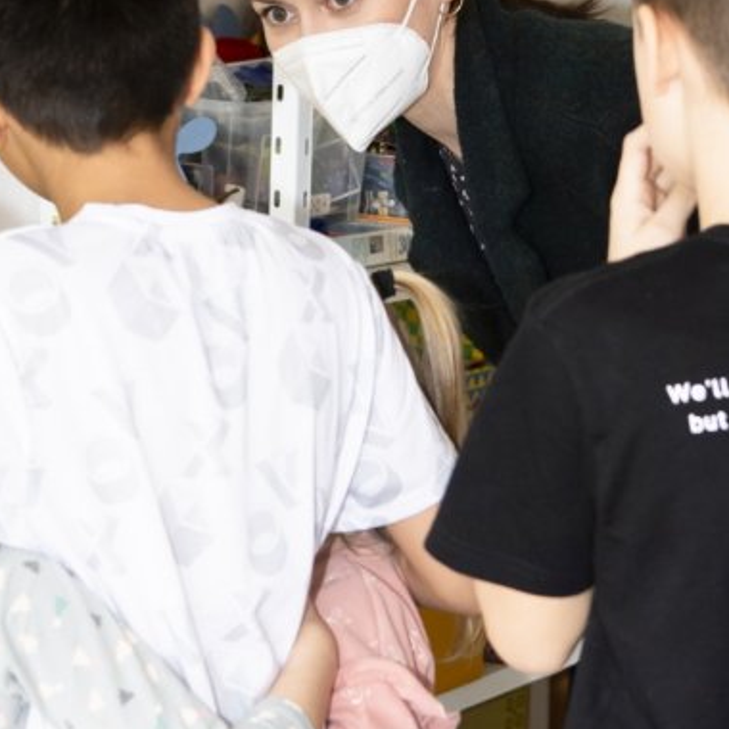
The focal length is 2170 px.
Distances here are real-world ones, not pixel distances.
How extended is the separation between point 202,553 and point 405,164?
0.92 m

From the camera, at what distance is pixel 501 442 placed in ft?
3.62

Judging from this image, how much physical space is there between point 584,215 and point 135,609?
869 millimetres

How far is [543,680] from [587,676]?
184 cm

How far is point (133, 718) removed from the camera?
1.18 metres

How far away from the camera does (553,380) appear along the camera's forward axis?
1.08 meters

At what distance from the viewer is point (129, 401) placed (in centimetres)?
118

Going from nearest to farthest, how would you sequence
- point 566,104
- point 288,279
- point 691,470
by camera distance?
1. point 691,470
2. point 288,279
3. point 566,104

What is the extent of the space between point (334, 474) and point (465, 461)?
0.19 metres

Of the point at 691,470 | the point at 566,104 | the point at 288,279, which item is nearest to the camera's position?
the point at 691,470

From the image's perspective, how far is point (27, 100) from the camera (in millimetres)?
1253

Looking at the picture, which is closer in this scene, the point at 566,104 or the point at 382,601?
the point at 382,601

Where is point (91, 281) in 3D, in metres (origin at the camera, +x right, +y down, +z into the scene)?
(-0.15, -0.05, 1.18)

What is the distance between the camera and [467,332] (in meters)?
2.12

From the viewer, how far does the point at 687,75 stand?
1.11 m

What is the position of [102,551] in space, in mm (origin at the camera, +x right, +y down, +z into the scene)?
(-145, 103, 1198)

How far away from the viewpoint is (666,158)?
1145 mm

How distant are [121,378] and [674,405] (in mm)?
311

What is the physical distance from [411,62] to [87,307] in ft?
2.82

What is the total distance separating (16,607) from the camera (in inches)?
46.9

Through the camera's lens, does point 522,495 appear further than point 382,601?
No

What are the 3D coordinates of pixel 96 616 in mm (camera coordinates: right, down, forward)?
(-147, 138, 1190)

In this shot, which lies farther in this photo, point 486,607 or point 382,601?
point 382,601
